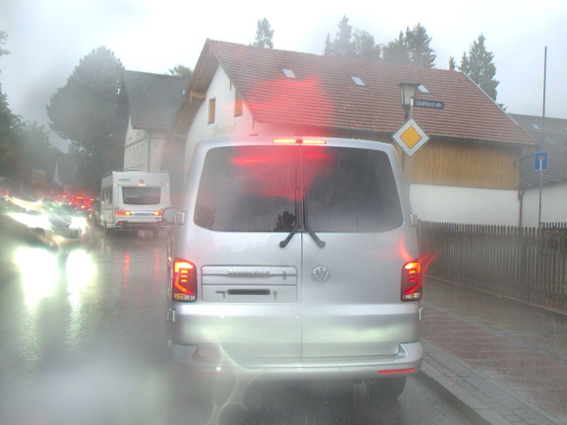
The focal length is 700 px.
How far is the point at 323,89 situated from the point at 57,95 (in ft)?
159

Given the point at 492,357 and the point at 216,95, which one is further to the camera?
the point at 216,95

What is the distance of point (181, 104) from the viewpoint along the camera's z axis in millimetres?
39683

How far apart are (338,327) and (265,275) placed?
594 mm

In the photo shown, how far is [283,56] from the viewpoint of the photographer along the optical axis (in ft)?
121

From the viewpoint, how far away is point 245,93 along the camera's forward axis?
31.8 meters

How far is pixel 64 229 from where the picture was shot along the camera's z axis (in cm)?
2331

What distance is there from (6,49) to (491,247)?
4241 cm

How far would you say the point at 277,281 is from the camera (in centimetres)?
471

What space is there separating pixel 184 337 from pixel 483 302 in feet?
23.7

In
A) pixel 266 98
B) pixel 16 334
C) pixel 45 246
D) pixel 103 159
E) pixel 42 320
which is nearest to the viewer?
pixel 16 334

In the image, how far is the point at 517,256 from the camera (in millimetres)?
10360

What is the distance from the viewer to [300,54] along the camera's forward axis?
37.6 meters

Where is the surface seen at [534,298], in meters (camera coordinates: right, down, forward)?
(3.50, 1.14, 9.78)

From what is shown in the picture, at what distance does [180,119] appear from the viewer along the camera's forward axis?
4066 cm

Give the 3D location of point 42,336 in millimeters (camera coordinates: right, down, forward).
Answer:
(-2740, 1339, 7876)

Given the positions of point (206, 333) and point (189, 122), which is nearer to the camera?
point (206, 333)

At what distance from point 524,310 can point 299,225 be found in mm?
6058

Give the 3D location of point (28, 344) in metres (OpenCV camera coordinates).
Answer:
(-2.74, 1.35, 7.46)

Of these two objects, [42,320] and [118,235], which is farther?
[118,235]

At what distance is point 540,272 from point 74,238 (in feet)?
57.3

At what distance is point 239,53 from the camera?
117 feet

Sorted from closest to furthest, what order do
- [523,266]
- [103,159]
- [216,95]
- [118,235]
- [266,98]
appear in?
[523,266] < [118,235] < [266,98] < [216,95] < [103,159]
